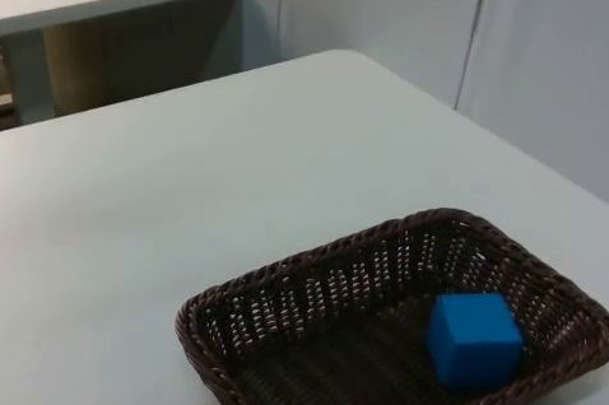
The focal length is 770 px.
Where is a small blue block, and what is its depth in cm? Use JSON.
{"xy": [473, 336], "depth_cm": 56.4}
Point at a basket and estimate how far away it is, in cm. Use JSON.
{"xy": [306, 344], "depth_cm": 63.3}
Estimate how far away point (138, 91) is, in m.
1.740
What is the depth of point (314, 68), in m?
1.046
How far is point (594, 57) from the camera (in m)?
0.781
